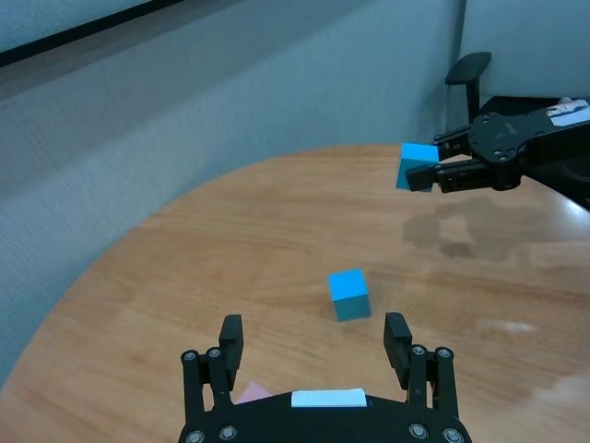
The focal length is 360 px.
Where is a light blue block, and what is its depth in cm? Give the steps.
Location: (348, 291)
Opposite edges: (345, 270), (354, 318)
Span in the image = √((354 − 345)² + (318 − 270)²) = 49 px
Physical span ≈ 4.2 cm
Depth = focal length × physical span ÷ span in the image = 360 × 4.2 ÷ 49 = 30.9 cm
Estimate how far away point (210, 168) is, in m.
0.60
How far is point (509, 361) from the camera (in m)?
0.26
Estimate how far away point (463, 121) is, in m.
1.33
